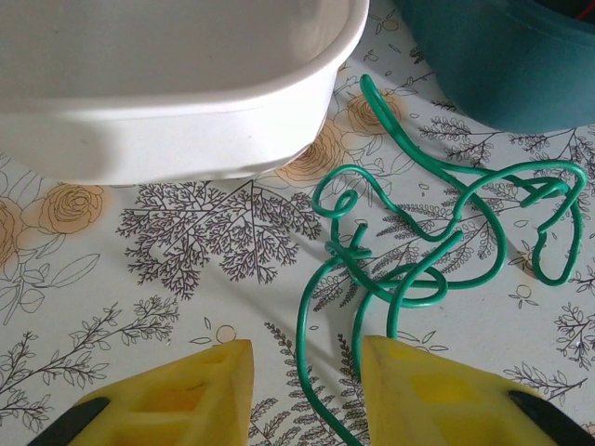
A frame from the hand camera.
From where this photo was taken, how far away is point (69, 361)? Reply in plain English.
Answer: The range from the camera to point (69, 361) is 13.3 centimeters.
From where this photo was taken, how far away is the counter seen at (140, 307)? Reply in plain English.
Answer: The range from the camera to the counter seen at (140, 307) is 14.1 centimeters.
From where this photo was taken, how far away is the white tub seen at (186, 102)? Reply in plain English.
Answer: The range from the camera to the white tub seen at (186, 102) is 9.9 centimeters.
